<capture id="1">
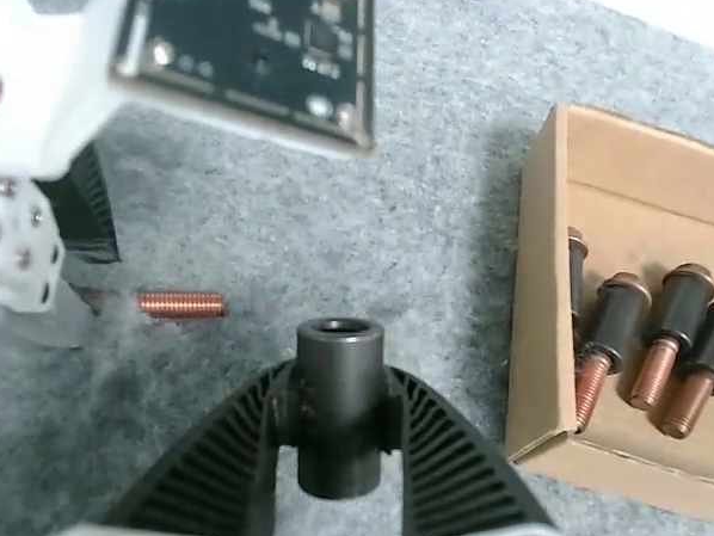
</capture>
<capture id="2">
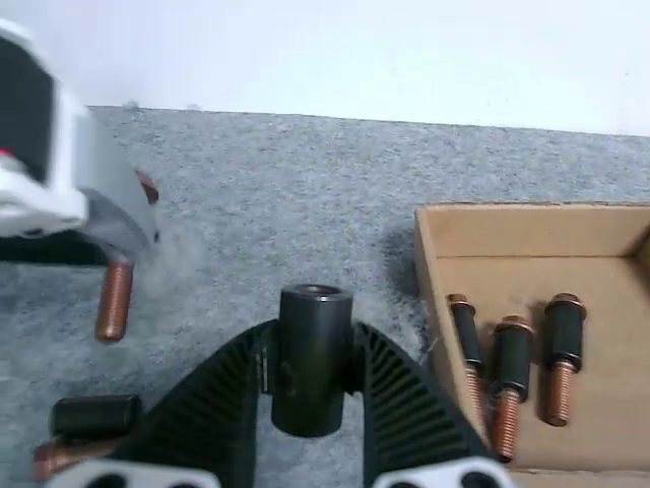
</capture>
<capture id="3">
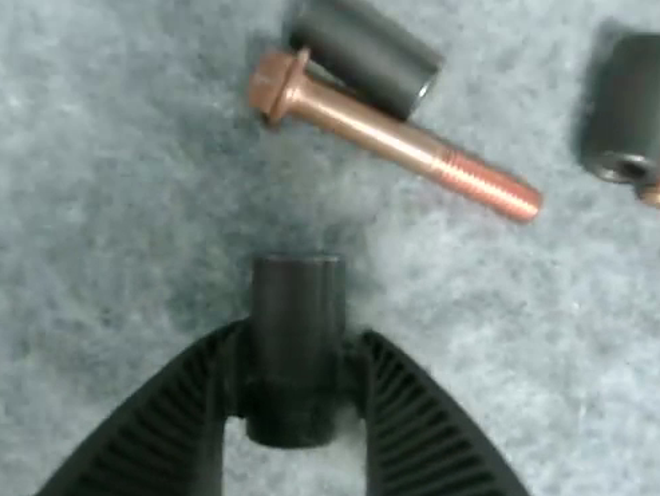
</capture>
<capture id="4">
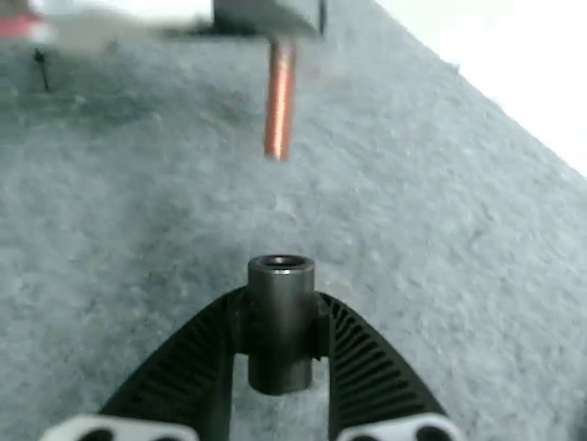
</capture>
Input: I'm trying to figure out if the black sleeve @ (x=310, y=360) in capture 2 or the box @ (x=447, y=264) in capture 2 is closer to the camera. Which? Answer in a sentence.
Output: Measured from the camera, the closer of the black sleeve @ (x=310, y=360) in capture 2 and the box @ (x=447, y=264) in capture 2 is the black sleeve.
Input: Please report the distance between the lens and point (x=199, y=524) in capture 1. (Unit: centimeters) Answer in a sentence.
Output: The range from the camera to point (x=199, y=524) in capture 1 is 7.9 cm.
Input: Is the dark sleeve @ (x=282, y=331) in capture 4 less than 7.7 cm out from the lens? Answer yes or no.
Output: no
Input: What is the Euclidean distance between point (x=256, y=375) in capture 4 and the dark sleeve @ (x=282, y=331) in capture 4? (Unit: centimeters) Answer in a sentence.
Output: Between point (x=256, y=375) in capture 4 and the dark sleeve @ (x=282, y=331) in capture 4, the distance is 1.5 cm.
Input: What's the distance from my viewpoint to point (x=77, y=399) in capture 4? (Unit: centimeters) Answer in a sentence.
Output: The depth of point (x=77, y=399) in capture 4 is 15.5 cm.
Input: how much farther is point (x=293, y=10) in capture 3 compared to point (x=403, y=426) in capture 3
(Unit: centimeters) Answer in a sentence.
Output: The offset in depth of point (x=293, y=10) in capture 3 relative to point (x=403, y=426) in capture 3 is 4.5 cm.
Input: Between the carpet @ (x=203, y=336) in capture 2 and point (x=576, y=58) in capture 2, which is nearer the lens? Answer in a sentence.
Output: Of point (x=576, y=58) in capture 2 and the carpet @ (x=203, y=336) in capture 2, the shallower in depth is the carpet @ (x=203, y=336) in capture 2.
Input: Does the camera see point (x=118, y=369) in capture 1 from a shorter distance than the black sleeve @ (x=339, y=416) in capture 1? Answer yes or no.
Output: no
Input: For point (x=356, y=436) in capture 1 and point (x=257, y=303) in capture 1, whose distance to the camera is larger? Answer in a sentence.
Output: In terms of distance to the camera, between point (x=356, y=436) in capture 1 and point (x=257, y=303) in capture 1 the larger belongs to point (x=257, y=303) in capture 1.
